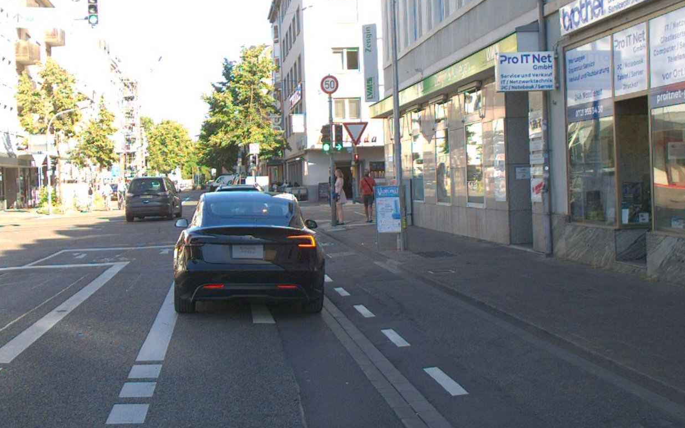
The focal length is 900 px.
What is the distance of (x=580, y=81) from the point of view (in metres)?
14.2

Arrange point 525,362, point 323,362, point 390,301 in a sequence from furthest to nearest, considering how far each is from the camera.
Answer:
point 390,301 > point 323,362 > point 525,362

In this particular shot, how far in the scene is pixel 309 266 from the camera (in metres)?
10.2

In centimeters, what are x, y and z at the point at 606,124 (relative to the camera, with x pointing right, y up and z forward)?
(430, 139, 1488)

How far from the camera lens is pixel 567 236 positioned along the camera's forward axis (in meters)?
14.8

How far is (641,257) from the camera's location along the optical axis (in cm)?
1261

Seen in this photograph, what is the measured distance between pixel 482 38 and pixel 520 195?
340 cm

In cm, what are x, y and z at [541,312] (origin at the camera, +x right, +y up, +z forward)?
(211, -99, 973)

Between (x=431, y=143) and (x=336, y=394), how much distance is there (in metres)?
22.4

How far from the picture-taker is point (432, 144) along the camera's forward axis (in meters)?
23.7

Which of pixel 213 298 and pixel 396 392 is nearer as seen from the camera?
pixel 396 392

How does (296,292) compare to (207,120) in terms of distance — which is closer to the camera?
(296,292)

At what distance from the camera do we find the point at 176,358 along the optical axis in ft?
27.0

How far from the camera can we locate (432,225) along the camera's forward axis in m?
24.1

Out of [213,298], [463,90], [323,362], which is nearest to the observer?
[323,362]

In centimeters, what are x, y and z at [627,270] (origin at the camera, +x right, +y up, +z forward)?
(397, -75, 1283)

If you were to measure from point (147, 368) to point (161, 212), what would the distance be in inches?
1065

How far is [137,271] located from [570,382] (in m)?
11.3

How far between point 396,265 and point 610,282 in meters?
4.54

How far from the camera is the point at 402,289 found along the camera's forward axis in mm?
12953

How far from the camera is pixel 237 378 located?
7.41m

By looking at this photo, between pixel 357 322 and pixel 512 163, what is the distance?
832 cm

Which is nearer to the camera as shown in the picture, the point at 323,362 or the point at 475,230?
the point at 323,362
